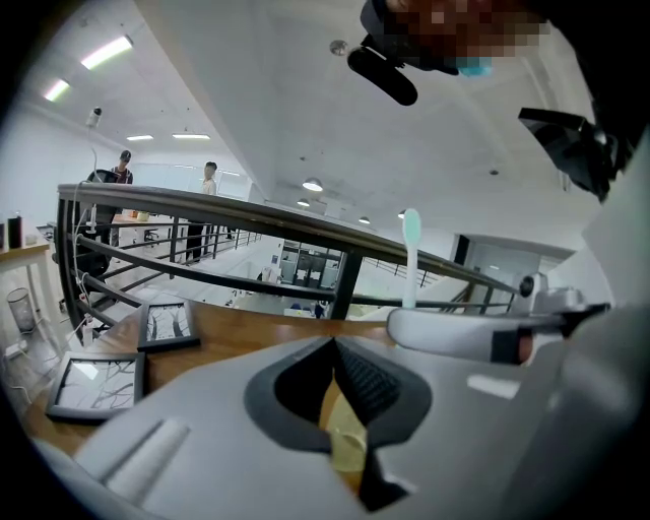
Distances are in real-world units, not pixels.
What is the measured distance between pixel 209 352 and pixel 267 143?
385.9 centimetres

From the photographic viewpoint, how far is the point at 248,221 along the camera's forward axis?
14.64 inches

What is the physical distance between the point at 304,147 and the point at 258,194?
7.722 feet

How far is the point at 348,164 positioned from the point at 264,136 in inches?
86.11

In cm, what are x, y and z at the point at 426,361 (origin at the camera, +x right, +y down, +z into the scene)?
(4.9, 5.1, 6.1)

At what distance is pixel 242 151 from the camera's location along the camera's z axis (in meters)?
2.096

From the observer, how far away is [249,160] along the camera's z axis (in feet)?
8.221

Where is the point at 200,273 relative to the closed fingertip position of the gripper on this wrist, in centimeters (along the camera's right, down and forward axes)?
(-39.2, -1.1, 27.0)

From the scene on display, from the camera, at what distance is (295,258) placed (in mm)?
6453

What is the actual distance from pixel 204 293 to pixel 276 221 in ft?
7.706

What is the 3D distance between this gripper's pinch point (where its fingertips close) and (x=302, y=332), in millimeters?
267

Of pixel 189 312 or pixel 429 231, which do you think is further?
pixel 429 231

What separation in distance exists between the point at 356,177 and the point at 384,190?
1083 mm

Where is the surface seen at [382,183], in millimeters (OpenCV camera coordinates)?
(1635, -2336, 4258)

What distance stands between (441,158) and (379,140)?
145.8 centimetres

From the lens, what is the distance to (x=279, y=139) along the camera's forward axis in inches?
118.75

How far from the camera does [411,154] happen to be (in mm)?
2785

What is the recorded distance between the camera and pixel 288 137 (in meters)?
2.927

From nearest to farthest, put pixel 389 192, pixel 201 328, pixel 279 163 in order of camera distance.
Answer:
pixel 201 328 < pixel 279 163 < pixel 389 192

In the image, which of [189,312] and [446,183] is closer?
[189,312]

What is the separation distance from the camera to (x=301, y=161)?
3.858 meters

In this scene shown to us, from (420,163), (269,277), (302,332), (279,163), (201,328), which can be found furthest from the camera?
(269,277)

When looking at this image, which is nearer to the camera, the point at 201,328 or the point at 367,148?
the point at 201,328

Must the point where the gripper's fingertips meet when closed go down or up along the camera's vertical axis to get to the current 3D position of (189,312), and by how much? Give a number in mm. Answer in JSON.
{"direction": "down", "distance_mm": 65}

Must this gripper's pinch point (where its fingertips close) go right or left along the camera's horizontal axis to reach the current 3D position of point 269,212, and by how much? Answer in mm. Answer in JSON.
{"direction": "left", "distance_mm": 167}

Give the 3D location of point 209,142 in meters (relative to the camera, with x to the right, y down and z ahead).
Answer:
(-3.294, -3.245, 2.976)

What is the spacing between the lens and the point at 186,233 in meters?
1.716
